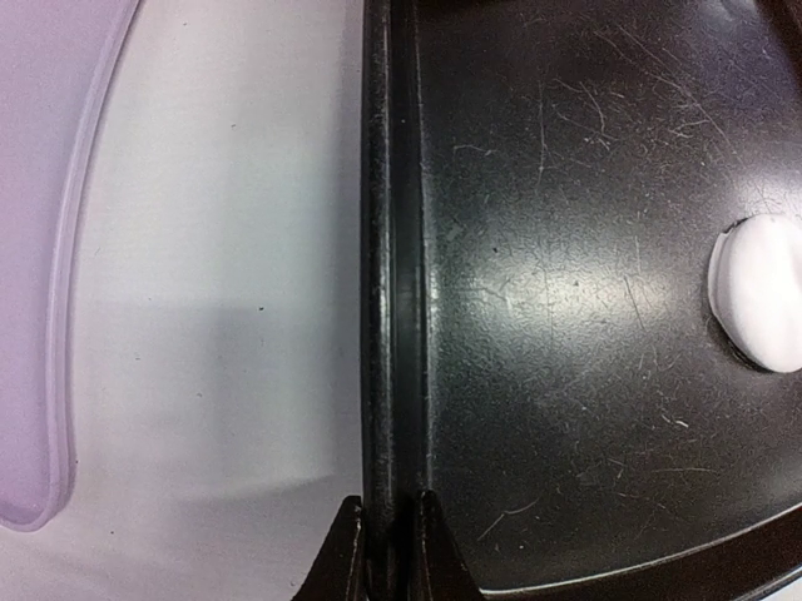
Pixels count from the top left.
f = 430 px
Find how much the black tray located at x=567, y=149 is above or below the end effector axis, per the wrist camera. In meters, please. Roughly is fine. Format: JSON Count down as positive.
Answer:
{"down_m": -0.08}
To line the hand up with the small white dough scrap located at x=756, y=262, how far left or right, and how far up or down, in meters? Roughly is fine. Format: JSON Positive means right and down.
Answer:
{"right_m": 0.12, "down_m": -0.05}
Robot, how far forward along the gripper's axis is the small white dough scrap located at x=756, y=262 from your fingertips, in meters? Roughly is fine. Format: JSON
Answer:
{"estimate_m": 0.04}
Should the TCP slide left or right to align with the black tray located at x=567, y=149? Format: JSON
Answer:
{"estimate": "right"}
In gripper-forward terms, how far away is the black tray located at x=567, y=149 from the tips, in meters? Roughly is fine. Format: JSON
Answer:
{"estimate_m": 0.06}
